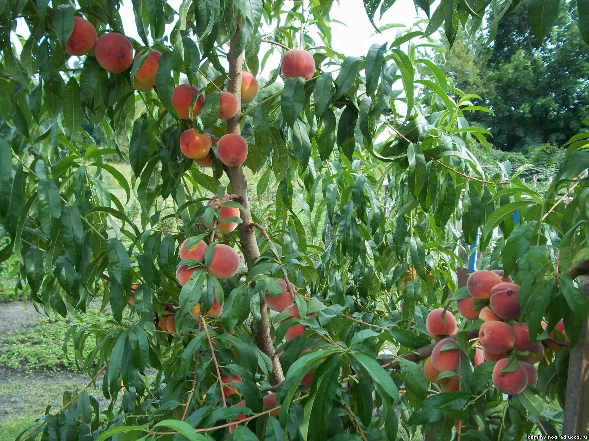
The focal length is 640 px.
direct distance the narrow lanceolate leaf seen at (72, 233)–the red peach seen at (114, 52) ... 32.8 cm.
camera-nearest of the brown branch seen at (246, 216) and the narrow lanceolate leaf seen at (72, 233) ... The narrow lanceolate leaf.
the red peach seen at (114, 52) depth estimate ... 112.5 cm.
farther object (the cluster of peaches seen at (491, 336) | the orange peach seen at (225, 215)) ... The orange peach.
